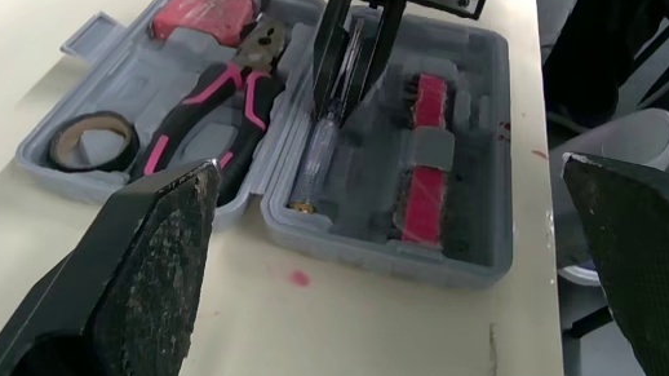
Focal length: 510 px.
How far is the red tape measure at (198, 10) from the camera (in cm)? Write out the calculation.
True span ≈ 6.2 cm
Endpoints: (162, 7), (254, 16)
Span in the image = √((254 - 162)² + (16 - 7)²) = 92 px
Distance from the camera = focal length · true span / span in the image = 510 · 6.2 / 92 = 34.4 cm
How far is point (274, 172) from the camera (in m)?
0.250
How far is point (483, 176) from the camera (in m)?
0.269
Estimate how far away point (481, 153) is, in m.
0.279
